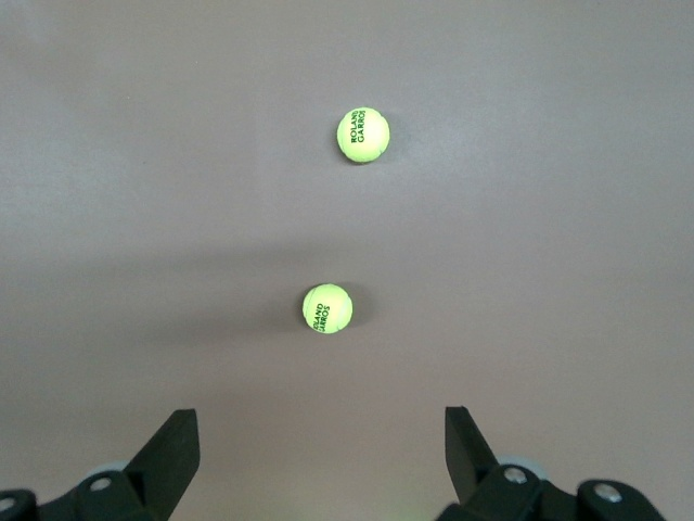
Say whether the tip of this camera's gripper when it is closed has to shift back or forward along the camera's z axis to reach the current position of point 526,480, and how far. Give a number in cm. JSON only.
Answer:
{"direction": "back", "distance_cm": 6.3}

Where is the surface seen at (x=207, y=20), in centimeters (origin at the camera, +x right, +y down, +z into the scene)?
(-18.9, -32.3, 55.4)

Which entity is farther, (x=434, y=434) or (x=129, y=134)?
(x=434, y=434)

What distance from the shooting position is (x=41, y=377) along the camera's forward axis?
63.9 cm

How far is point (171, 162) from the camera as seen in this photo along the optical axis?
1.921 ft

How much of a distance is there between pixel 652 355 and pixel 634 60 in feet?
1.413

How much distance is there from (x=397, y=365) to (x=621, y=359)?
346mm

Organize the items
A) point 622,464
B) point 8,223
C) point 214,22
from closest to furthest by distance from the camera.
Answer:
point 214,22
point 8,223
point 622,464

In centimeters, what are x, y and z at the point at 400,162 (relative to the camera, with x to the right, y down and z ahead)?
(7.2, -14.0, 58.7)

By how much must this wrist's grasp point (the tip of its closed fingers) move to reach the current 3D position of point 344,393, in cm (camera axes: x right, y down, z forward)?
(0.3, 14.2, 48.3)

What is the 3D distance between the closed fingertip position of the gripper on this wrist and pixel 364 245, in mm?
452

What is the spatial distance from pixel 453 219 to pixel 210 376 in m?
0.433

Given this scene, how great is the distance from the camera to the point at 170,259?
23.98 inches

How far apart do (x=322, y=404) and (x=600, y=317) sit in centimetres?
44.2

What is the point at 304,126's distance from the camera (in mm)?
578

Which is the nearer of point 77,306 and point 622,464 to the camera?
point 77,306

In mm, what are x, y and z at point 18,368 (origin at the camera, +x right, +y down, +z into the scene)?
(-506, 163, 636)

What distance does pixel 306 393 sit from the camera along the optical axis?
64.6 centimetres

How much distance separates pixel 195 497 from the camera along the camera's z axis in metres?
0.676

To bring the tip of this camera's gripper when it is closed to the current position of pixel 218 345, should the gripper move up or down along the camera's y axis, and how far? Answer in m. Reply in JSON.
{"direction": "down", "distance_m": 0.066}

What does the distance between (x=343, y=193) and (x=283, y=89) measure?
0.162 metres

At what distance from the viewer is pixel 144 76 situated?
0.566 m

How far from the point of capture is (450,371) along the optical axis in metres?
0.641

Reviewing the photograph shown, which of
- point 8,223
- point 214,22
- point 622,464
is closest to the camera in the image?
point 214,22

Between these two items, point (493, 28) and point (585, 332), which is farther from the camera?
point (585, 332)

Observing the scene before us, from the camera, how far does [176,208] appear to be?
1.957 feet

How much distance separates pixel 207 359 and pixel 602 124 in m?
0.663
